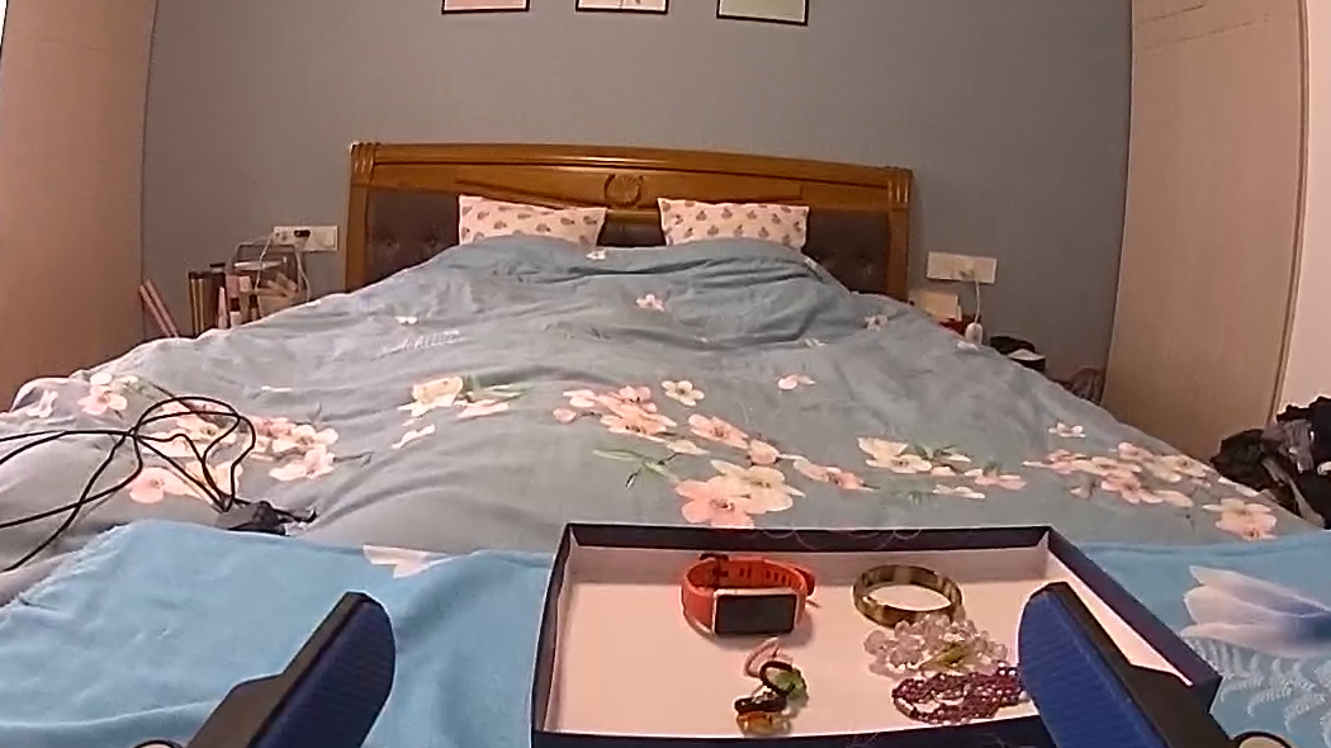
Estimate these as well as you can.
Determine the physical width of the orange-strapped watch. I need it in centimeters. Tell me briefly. The real-world width of the orange-strapped watch is close to 6.1 centimeters.
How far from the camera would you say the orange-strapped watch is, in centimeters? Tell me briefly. The distance between the lens and the orange-strapped watch is 36.5 centimeters.
